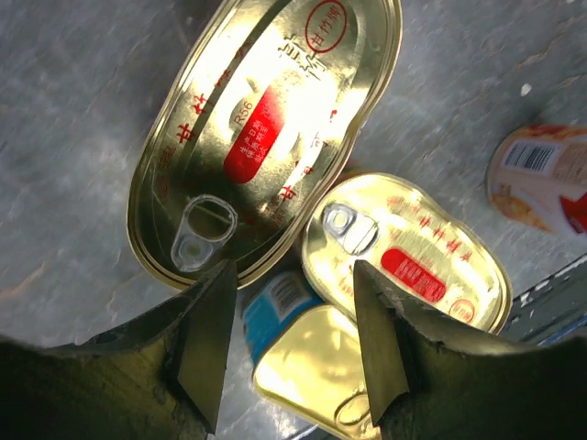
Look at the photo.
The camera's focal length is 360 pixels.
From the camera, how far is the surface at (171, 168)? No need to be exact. I'd estimate 13 cm.
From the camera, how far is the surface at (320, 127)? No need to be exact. I'd estimate 15 cm.
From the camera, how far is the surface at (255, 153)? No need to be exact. I'd estimate 14 cm.
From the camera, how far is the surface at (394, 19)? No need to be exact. I'd estimate 13 cm.
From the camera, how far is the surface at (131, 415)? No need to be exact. I'd estimate 6 cm.
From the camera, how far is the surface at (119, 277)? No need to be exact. I'd estimate 18 cm.
